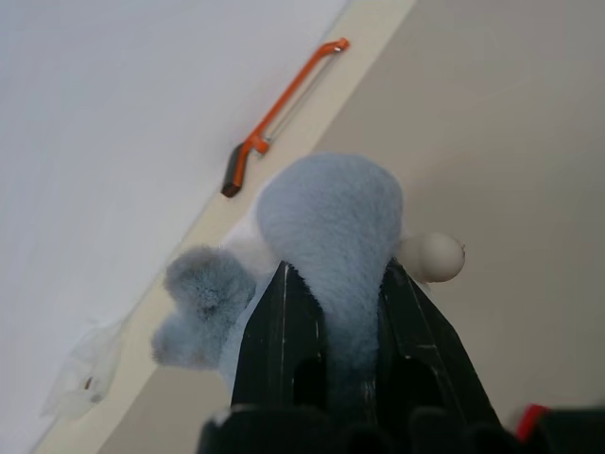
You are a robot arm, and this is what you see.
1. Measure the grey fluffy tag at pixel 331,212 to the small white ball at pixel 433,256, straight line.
0.029 metres
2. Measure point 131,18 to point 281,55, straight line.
0.191 metres
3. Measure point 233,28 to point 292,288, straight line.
0.501 metres
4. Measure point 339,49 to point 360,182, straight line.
0.445 metres
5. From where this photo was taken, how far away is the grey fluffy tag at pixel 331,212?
0.081 metres
